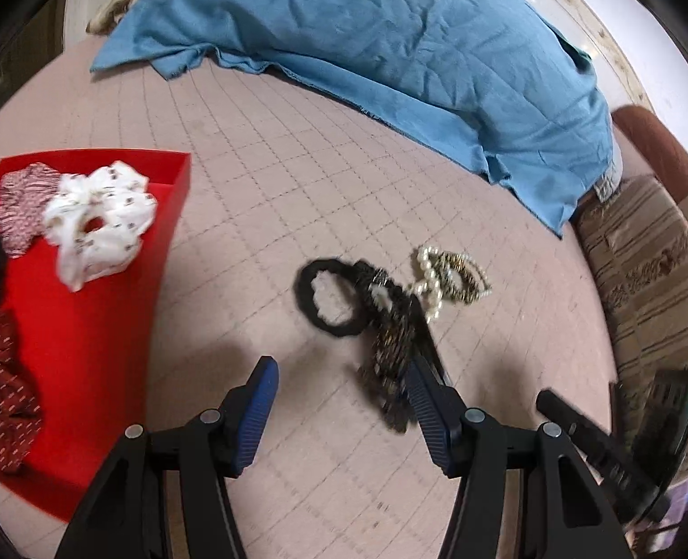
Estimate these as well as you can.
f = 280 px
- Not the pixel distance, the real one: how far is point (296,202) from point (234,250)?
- Best guess: 6.8cm.
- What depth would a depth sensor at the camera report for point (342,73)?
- That's 32.6cm.
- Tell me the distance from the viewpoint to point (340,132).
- 29.1cm from the camera.
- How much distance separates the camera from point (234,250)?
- 17.8cm or so.
